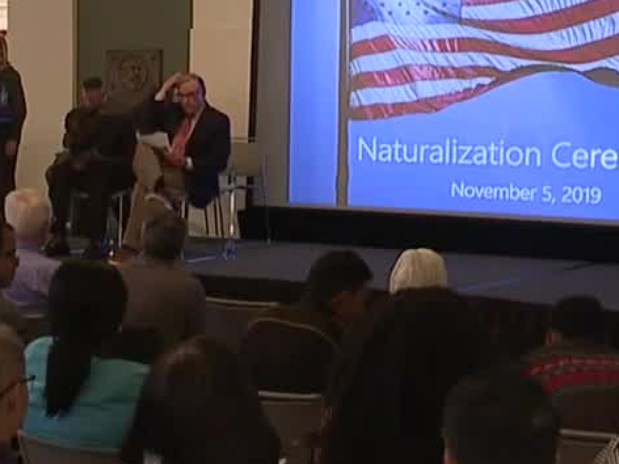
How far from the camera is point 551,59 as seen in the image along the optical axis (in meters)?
11.2

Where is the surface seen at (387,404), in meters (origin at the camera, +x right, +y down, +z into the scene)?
(0.15, 0.34, 3.35)

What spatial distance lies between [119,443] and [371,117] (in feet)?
26.8

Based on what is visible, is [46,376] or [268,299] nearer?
[46,376]

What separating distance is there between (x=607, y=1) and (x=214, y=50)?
3.27m

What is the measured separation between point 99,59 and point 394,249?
3634 mm

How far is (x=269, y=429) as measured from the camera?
2.97 metres

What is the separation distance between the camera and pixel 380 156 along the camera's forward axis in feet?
39.3

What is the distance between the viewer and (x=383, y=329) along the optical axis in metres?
3.41

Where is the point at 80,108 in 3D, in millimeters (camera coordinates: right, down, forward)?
(-1505, -818, 11179)

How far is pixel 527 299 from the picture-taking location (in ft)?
27.0

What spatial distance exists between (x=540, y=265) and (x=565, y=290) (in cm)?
168

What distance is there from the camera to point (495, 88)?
11423mm

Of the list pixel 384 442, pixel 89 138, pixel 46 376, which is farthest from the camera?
pixel 89 138

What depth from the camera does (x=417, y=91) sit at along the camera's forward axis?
11.8 metres

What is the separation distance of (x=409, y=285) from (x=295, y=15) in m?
7.40

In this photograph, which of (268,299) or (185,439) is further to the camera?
(268,299)

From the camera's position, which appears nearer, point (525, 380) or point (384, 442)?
point (525, 380)

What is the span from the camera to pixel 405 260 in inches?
208

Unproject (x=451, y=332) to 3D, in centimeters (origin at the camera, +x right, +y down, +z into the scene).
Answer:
(28, 20, 341)

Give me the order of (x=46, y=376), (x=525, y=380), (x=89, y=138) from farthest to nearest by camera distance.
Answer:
(x=89, y=138)
(x=46, y=376)
(x=525, y=380)

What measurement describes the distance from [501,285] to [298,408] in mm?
4390

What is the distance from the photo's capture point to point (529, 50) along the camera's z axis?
11.3 m
